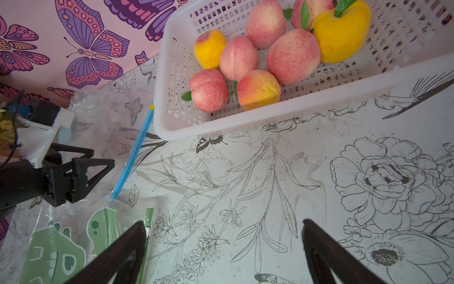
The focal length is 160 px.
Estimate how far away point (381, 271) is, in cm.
17.3
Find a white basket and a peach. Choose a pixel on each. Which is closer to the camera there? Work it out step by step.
White basket: pixel (410, 30), depth ≈ 19.1 cm
Peach: pixel (294, 53), depth ≈ 21.6 cm
Comparison: 19.1 < 21.6
Closer: white basket
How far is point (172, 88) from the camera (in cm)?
27.2
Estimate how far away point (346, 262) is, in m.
0.06
